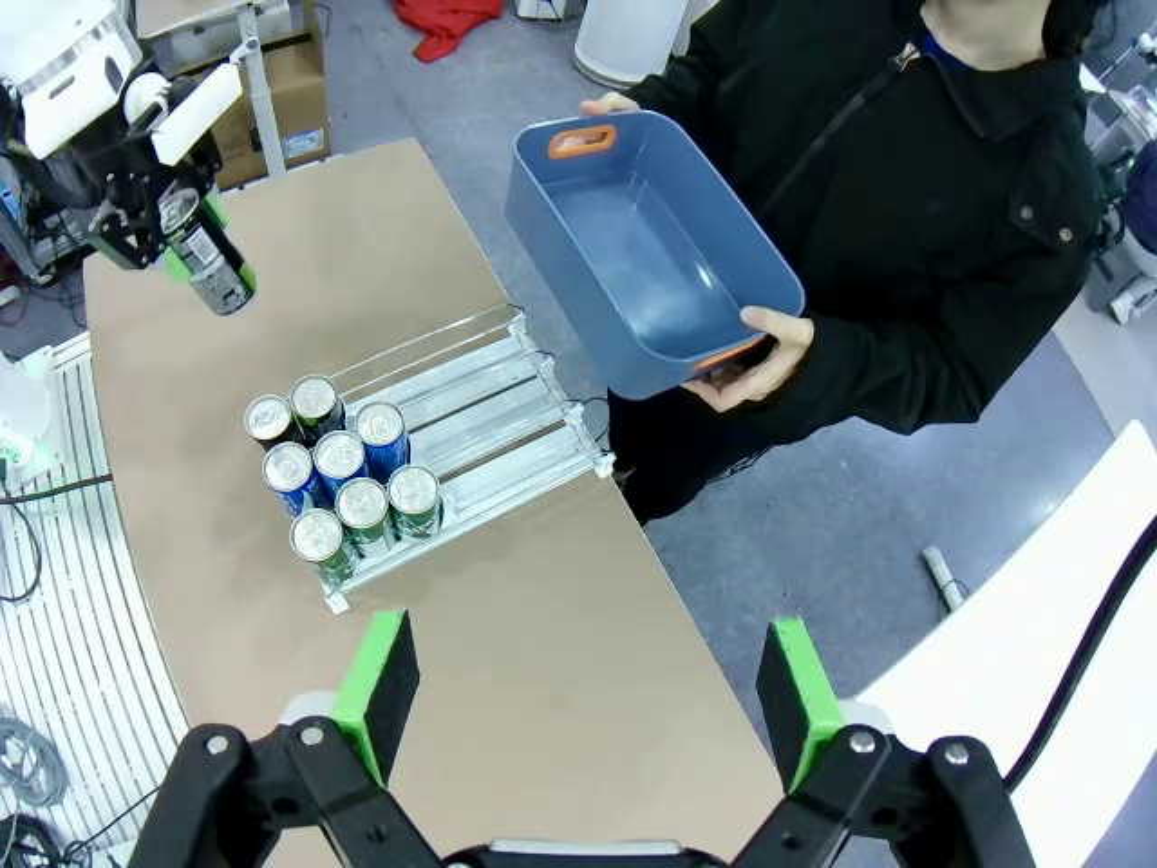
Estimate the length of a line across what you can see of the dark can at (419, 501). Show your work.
Real span: about 5.0 cm
Endpoints: (391, 501), (442, 501)
Apparent span = 442 - 391 = 51 px
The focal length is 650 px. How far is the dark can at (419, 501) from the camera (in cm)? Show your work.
Depth = focal length * real span / apparent span = 650 * 5.0 / 51 = 63.7 cm
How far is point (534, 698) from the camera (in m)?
0.699
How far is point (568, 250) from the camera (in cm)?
57.2
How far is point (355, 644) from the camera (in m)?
0.684
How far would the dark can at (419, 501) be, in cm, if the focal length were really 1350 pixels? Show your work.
Depth = focal length * real span / apparent span = 1350 * 5.0 / 51 = 132.4 cm
